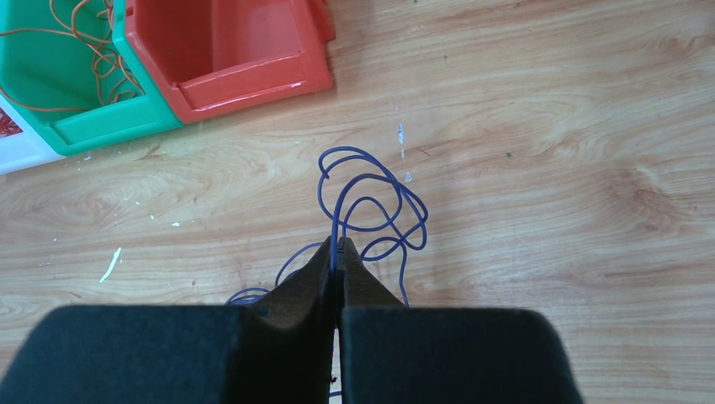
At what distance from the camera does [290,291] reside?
89 millimetres

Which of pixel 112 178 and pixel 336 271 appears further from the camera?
pixel 112 178

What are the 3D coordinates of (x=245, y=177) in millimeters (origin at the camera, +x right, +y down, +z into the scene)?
(-84, -18, 279)

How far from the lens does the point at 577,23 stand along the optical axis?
9.04 inches

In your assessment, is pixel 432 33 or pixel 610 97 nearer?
pixel 610 97

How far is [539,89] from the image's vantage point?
0.229m

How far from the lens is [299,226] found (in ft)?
0.850

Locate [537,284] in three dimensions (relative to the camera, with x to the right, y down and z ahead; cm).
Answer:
(10.7, 5.0, 21.0)

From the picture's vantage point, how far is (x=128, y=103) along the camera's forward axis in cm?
26.5

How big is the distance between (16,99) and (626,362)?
434 mm

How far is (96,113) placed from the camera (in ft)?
0.894

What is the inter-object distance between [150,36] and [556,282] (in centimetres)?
29.8

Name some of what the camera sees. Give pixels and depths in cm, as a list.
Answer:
- wooden worktop (549,126): 22.3 cm

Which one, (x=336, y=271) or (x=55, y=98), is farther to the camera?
(x=55, y=98)

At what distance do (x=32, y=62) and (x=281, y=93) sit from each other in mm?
204

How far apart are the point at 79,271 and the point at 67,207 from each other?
6.3 cm

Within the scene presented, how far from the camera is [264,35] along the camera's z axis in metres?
0.295

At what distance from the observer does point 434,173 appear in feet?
0.783
